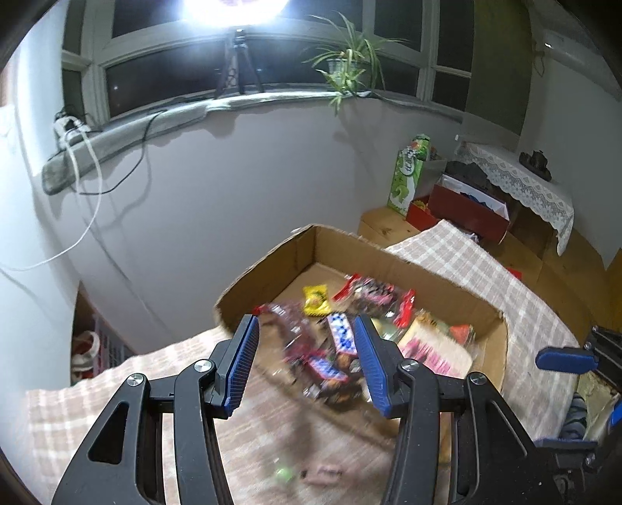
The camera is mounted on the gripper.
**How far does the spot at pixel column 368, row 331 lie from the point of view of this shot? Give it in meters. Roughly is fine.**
0.10 m, roughly.

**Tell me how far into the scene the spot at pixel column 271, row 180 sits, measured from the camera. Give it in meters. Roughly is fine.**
Its depth is about 0.60 m.

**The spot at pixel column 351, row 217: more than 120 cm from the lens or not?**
Nope.

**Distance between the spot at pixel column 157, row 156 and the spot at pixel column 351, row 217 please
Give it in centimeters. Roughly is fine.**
Straight line: 66 cm.

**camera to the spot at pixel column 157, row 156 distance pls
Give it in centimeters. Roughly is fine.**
It's 41 cm away.

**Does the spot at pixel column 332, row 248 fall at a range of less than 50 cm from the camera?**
Yep.

